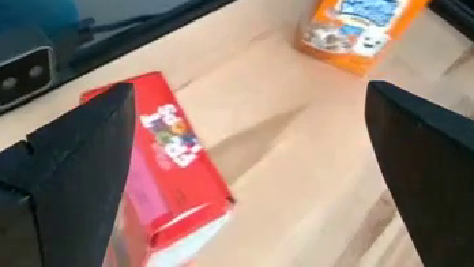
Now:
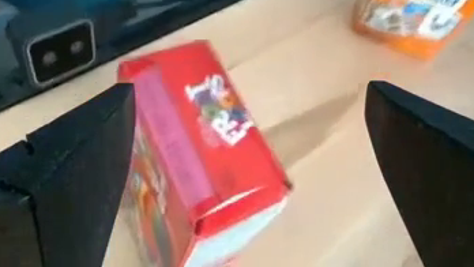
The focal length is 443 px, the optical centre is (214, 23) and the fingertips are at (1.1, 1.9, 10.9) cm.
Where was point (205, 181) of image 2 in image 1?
[159, 199]
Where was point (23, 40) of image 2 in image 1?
out of view
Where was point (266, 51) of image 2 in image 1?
[215, 69]
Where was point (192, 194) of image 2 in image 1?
[148, 211]
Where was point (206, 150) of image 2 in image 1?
[159, 173]
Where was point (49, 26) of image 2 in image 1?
[11, 53]
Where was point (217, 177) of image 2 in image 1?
[169, 196]
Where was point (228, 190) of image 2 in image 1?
[179, 206]
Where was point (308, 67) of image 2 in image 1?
[254, 84]
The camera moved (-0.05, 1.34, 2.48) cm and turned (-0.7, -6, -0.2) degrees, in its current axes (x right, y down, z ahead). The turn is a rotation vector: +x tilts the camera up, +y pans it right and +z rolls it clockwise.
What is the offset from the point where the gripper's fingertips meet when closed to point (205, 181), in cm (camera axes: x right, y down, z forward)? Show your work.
Match in image 1: (159, 199)
Lens distortion: small, but the shift is too small to rely on once the turn is undone
Depth ~ 14.8 cm
Right of the camera = (x - centre x) * depth / focal length = (205 - 214) * 14.8 / 443 = -0.3 cm
Down from the camera = (y - centre y) * depth / focal length = (181 - 23) * 14.8 / 443 = 5.3 cm
Offset = (right, down, depth) - fingertips = (-0.3, 5.3, 14.8) - (1.1, 1.9, 10.9) = (-1.4, 3.4, 3.9) cm
Would closing now pinch that exact spot? no
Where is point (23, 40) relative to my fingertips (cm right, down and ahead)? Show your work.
Match in image 1: out of view, so can't triangulate
Depth ~ 25.9 cm
Right of the camera = (x - centre x) * depth / focal length = (23 - 214) * 25.9 / 443 = -11.2 cm
Down from the camera = (y - centre y) * depth / focal length = (40 - 23) * 25.9 / 443 = 1.0 cm
Offset = (right, down, depth) - fingertips = (-11.2, 1.0, 25.9) - (1.1, 1.9, 10.9) = (-12.3, -0.9, 15.0) cm
Would closing now pinch that exact spot? no
